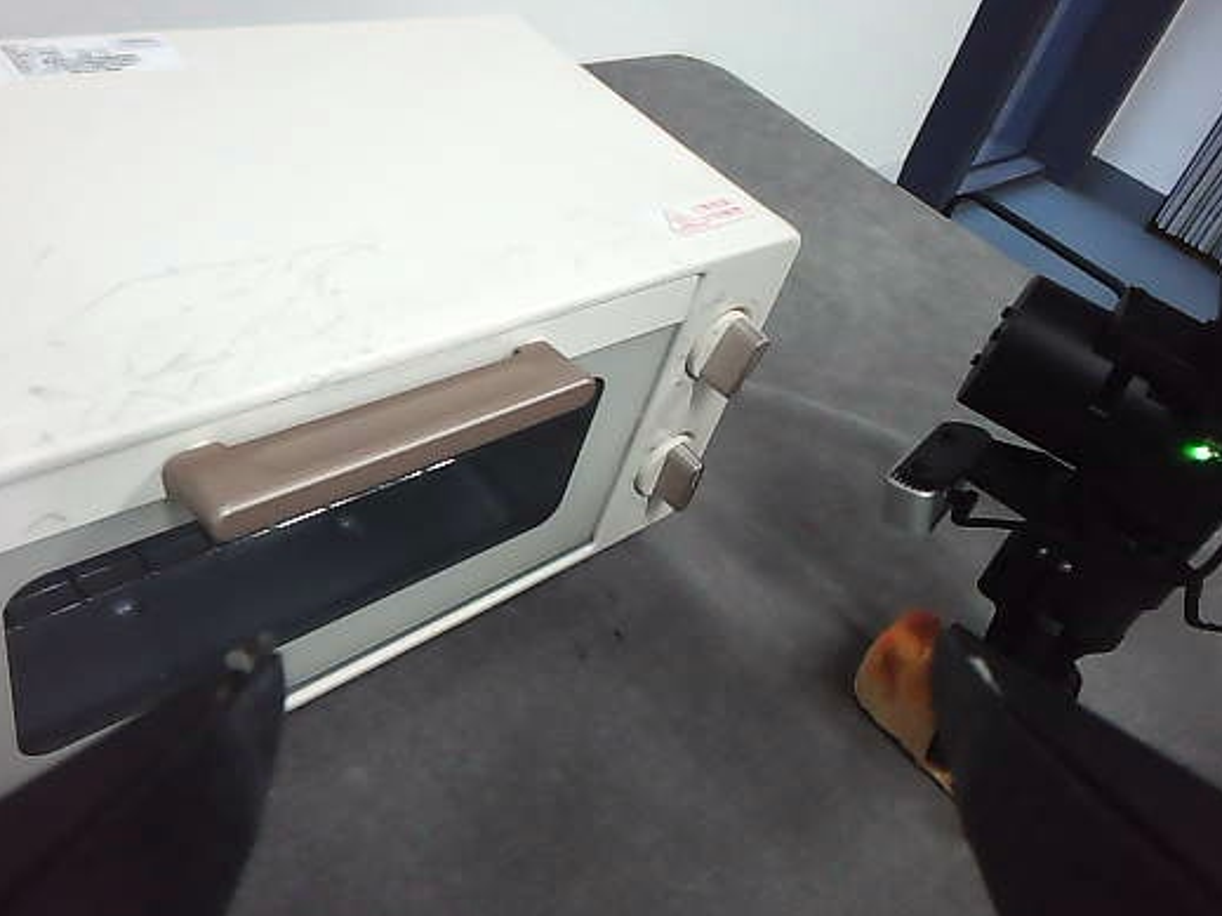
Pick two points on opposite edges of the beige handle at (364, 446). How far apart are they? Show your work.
Physical span ≈ 13.2 cm
Endpoints: (182, 503), (589, 377)
Span in pixels = √((589 - 182)² + (503 - 377)²) = 426 px
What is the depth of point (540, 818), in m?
0.445
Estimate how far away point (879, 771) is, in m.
0.514
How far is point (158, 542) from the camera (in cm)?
30.4
